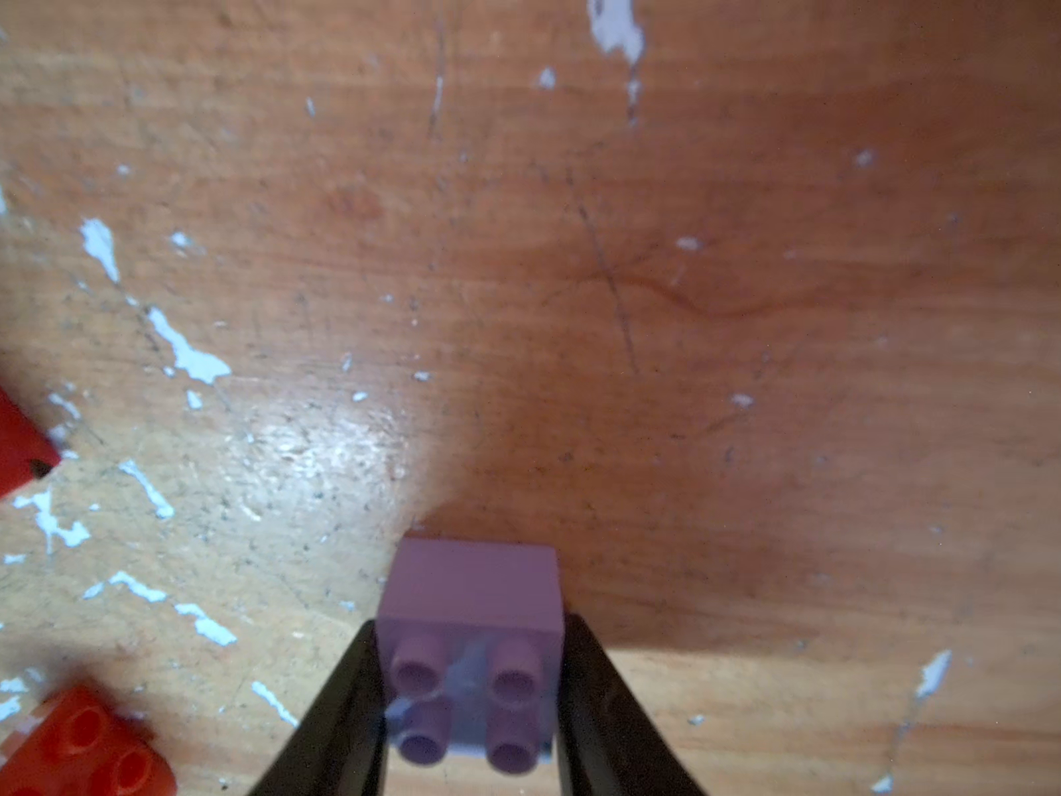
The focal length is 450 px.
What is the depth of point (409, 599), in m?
0.080
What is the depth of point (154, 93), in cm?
7.0
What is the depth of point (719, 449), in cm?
8.1
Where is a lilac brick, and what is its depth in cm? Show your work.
Pixel: (469, 623)
Endpoints: (379, 650), (560, 661)
Size in the image = √((560 − 379)² + (661 − 650)²) = 181 px
Physical size ≈ 3.2 cm
Distance from the camera = focal length × physical size ÷ size in the image = 450 × 3.2 ÷ 181 = 8.0 cm
